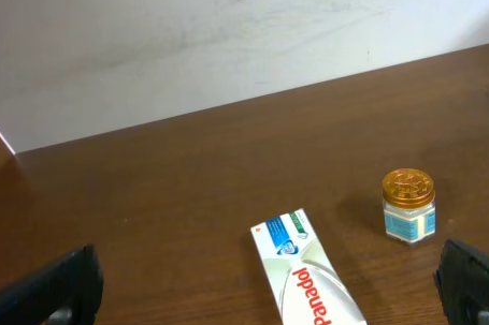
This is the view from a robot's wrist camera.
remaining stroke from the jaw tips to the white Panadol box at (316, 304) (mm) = 90
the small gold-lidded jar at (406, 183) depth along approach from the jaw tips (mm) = 162
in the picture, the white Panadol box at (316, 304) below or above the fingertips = below
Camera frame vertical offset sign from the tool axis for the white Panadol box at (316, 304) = down
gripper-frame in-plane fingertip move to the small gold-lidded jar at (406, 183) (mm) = 107 to the right; 83 down
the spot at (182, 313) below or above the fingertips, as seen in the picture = below
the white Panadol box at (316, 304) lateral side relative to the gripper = right
